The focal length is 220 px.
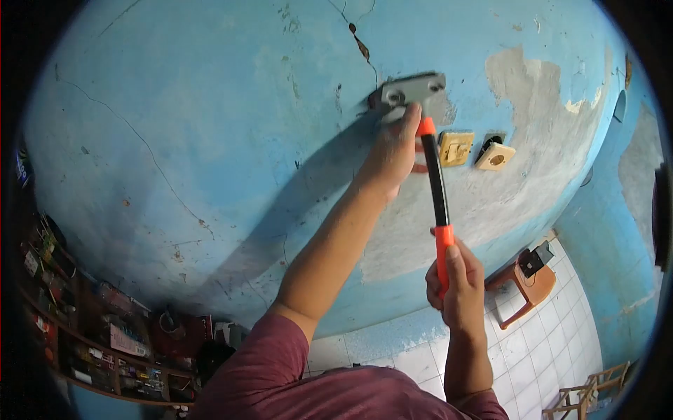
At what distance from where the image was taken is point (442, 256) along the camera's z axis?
0.252 m

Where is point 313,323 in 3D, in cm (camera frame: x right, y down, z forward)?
(-4.5, 17.4, 32.0)

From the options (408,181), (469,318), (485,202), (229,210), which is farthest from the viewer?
(485,202)

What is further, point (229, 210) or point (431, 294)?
point (229, 210)

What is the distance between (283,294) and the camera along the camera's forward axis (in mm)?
317

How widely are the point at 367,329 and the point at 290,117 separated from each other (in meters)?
1.539

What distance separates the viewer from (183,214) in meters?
0.322

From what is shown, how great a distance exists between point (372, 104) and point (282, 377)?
1.237 ft

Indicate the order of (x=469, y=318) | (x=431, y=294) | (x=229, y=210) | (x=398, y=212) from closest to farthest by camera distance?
(x=469, y=318) < (x=431, y=294) < (x=229, y=210) < (x=398, y=212)

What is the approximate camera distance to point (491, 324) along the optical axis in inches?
51.49

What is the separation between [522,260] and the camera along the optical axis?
4.008ft

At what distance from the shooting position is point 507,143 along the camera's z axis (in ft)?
1.198

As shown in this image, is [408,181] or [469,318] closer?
[469,318]

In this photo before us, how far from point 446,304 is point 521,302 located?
203.5 centimetres

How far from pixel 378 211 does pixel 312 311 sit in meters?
0.183

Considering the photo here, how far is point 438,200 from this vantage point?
0.248 meters

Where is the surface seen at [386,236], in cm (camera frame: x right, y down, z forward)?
(11.3, 4.8, 52.4)

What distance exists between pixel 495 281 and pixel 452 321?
1.737 meters

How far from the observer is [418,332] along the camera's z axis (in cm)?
137.2

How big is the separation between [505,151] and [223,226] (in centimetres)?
58.4

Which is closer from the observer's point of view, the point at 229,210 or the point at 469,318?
the point at 469,318

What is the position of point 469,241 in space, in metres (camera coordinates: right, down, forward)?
(0.485, 0.093, 0.705)

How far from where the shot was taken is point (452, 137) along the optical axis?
12.73 inches
